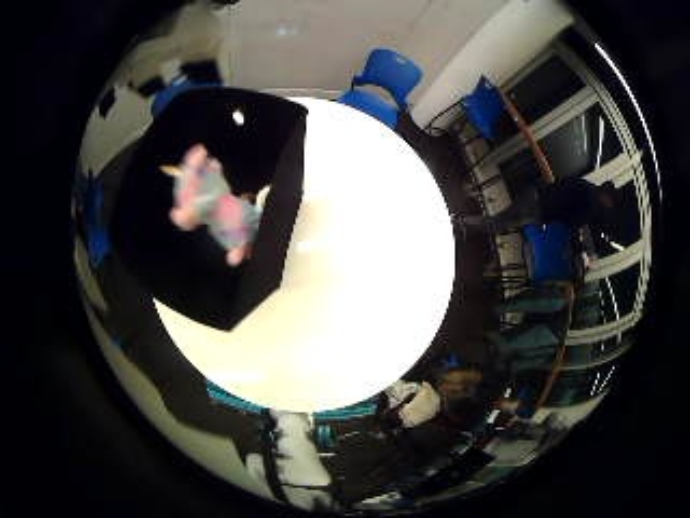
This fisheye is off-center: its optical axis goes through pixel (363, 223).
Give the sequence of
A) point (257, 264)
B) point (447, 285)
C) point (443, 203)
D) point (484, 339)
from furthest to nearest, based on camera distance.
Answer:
1. point (484, 339)
2. point (443, 203)
3. point (447, 285)
4. point (257, 264)

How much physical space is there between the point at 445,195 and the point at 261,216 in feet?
6.561

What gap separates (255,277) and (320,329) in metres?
0.304

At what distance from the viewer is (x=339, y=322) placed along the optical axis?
380mm

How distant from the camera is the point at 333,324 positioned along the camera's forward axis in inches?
14.69

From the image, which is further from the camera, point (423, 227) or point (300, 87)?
point (300, 87)

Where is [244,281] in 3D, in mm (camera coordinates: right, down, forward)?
(-106, 54, 117)

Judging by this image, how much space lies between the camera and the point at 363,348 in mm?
376

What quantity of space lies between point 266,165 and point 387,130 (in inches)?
20.32

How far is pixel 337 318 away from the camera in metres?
0.382

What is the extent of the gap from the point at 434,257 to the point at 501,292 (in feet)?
5.727

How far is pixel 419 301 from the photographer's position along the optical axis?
471mm

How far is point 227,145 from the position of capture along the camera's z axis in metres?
0.275

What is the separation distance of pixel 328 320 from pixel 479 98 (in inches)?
74.76

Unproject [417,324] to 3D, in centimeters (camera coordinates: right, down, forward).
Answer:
(17.2, 33.5, 44.5)

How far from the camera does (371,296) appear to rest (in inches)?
16.87

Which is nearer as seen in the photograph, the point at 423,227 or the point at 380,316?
the point at 380,316

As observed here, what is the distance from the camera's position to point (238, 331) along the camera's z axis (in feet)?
0.925

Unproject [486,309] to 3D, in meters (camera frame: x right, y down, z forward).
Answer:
(1.491, 1.083, 1.482)

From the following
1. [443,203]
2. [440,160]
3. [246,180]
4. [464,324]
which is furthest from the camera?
[440,160]

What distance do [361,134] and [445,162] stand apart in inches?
74.28

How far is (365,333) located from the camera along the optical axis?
0.392m

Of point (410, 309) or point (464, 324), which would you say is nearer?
point (410, 309)
